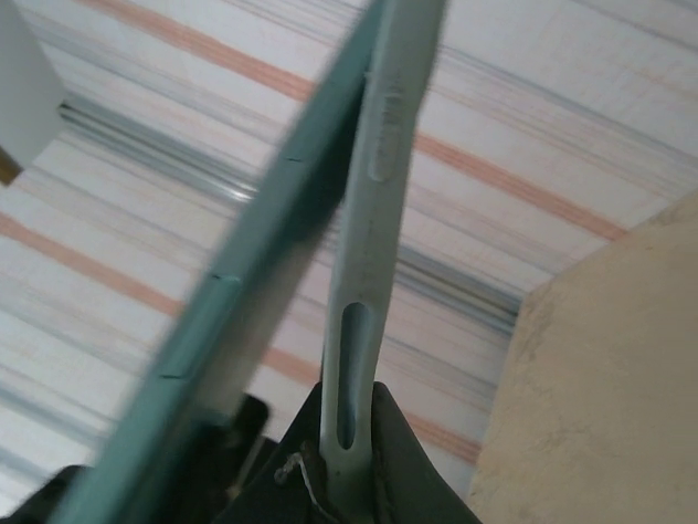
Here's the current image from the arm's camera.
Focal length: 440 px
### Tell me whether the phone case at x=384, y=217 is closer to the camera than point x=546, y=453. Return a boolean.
True

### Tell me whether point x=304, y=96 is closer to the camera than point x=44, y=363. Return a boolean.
True

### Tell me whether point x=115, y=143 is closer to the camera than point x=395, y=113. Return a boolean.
False

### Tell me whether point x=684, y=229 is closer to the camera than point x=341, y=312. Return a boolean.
False

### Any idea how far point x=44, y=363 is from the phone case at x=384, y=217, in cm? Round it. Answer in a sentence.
In the real scene, point x=44, y=363 and the phone case at x=384, y=217 are separated by 80cm, point to point.

